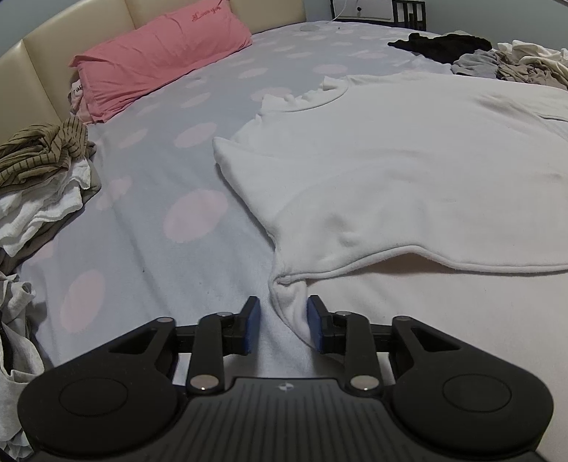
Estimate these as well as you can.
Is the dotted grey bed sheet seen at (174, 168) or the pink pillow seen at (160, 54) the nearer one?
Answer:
The dotted grey bed sheet.
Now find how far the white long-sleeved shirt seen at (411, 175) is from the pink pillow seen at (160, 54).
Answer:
0.909 metres.
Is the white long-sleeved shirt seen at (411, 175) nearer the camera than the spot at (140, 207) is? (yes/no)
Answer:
Yes.
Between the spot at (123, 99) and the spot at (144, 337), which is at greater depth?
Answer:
The spot at (123, 99).
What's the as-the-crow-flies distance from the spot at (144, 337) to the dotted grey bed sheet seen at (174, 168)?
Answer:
0.262 metres.
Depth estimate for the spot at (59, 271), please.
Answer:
0.227 metres.
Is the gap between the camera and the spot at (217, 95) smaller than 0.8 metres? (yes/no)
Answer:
Yes.
